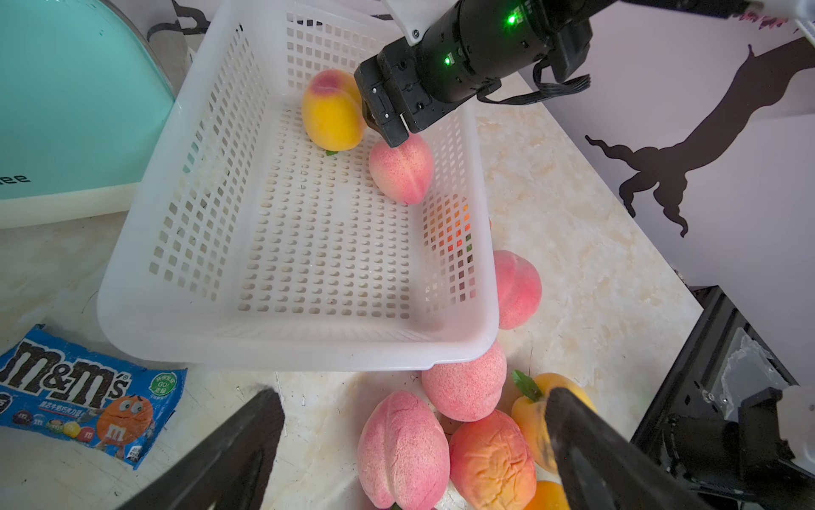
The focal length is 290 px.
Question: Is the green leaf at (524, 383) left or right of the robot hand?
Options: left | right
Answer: right

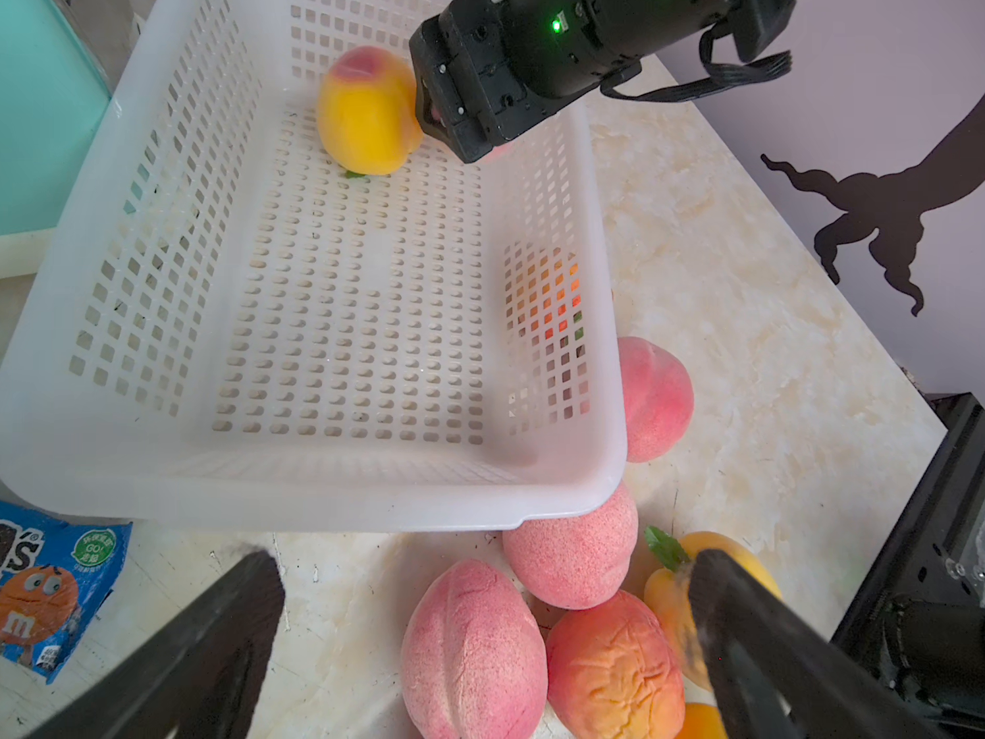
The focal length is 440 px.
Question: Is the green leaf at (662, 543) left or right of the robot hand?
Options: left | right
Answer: right

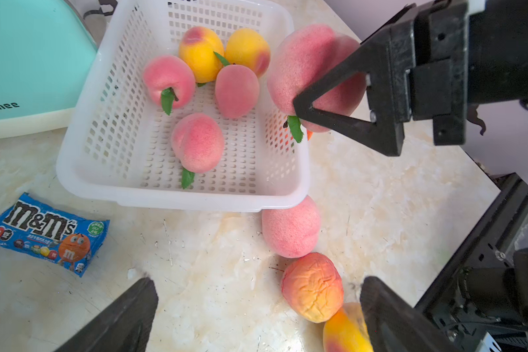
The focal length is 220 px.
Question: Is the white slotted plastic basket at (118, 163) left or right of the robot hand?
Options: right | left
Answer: left

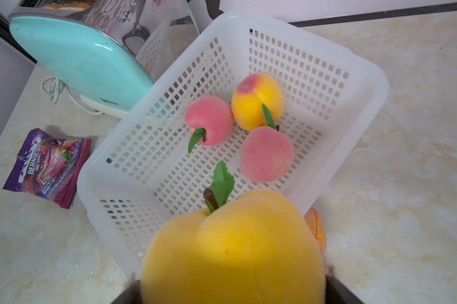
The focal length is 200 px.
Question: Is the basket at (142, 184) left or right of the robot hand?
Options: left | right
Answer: left

